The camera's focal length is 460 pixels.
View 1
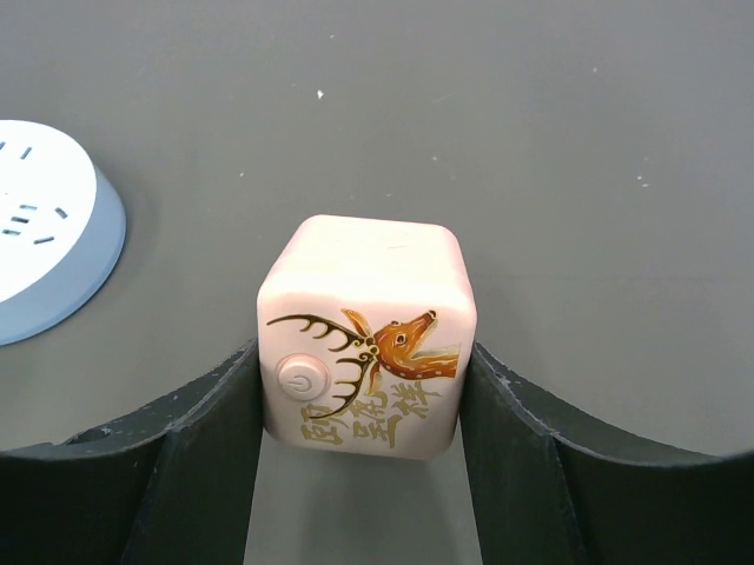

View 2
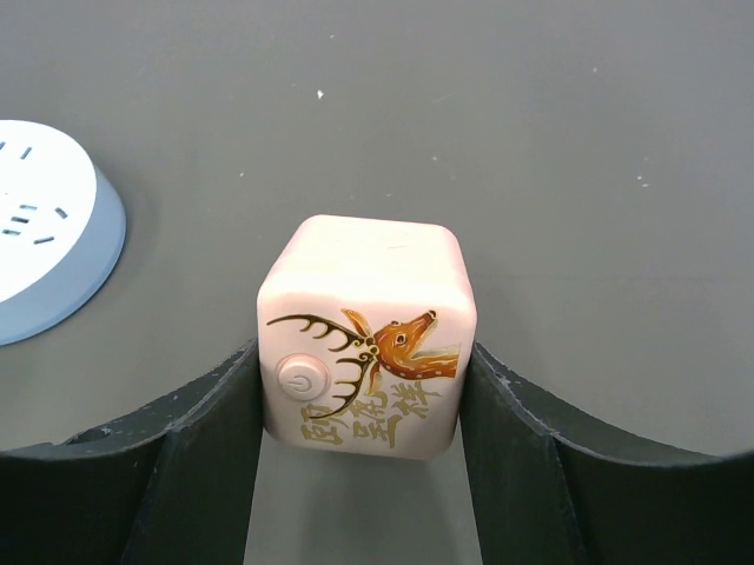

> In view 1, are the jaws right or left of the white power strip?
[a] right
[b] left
a
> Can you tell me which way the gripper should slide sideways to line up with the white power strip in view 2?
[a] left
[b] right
a
